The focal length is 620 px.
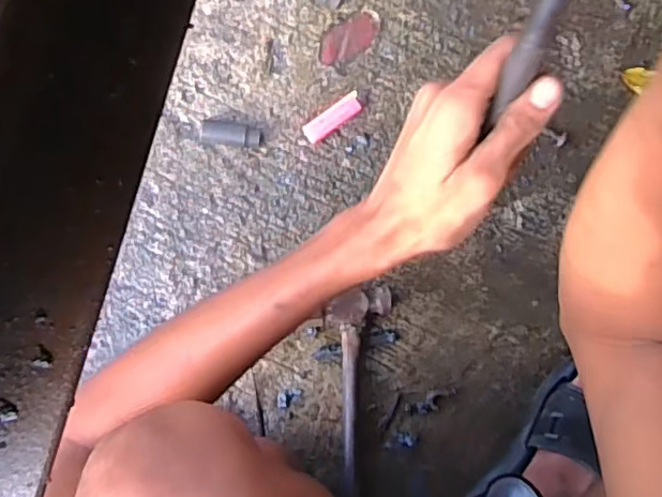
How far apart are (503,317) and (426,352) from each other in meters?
0.100

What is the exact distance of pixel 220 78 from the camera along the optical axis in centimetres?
69.9

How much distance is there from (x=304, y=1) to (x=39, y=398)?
0.637m

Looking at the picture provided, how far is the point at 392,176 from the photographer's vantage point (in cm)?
35.5

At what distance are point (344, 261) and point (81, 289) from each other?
225mm

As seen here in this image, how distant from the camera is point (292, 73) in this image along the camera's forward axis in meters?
0.702

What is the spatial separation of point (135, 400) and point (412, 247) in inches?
7.35

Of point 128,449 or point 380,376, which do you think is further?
point 380,376

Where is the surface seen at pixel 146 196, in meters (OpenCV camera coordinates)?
(-0.206, -0.058, 0.696)

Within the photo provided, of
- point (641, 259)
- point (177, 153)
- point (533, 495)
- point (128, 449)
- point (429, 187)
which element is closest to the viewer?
point (128, 449)

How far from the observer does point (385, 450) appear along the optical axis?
710 mm

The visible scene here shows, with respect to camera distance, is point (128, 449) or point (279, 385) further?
point (279, 385)

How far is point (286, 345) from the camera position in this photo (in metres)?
0.707

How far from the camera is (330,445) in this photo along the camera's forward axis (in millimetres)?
712

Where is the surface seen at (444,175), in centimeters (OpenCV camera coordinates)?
(5.9, -3.8, 32.7)

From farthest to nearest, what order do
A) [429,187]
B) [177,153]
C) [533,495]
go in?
[177,153]
[533,495]
[429,187]

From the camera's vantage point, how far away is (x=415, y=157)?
0.341 meters

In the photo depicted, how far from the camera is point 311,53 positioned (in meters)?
0.702

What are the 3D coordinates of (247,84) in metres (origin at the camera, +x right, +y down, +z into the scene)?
(-0.093, -0.185, 0.702)

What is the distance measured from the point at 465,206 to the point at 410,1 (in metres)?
0.457

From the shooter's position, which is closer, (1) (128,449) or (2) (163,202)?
(1) (128,449)

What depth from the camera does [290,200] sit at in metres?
0.706

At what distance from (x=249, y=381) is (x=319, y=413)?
89 millimetres
